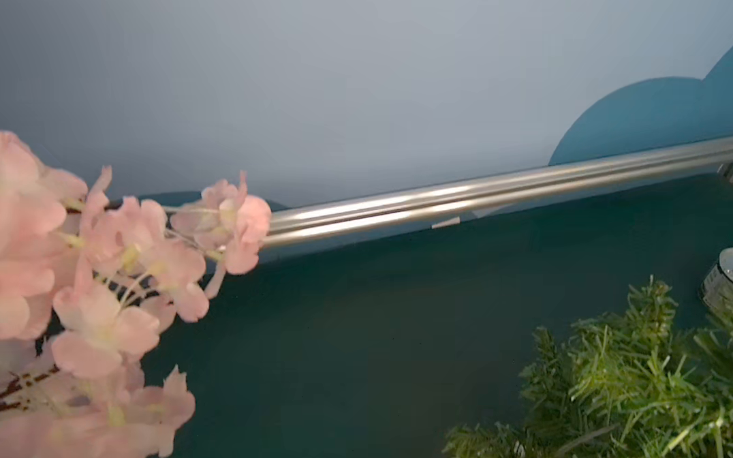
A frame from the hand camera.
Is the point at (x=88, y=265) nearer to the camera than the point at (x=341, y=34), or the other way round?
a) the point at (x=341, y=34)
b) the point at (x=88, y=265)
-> b
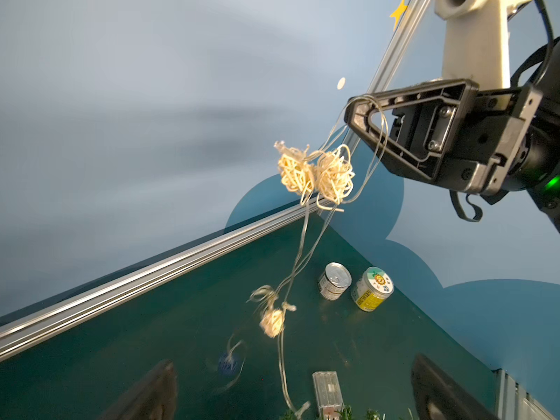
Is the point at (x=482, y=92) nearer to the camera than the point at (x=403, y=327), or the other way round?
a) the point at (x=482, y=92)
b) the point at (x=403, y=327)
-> a
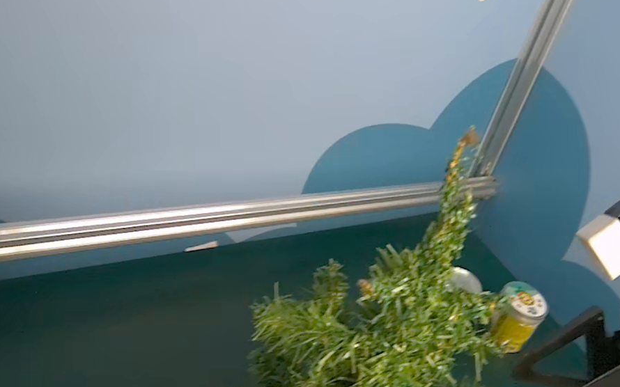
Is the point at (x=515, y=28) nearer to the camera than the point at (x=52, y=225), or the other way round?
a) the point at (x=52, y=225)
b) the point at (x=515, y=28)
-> a
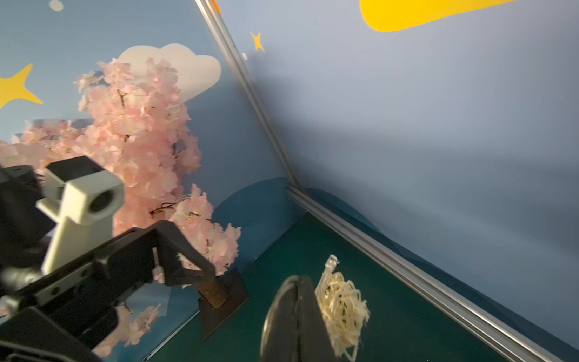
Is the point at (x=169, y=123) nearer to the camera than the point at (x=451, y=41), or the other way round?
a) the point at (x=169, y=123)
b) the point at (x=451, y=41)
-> b
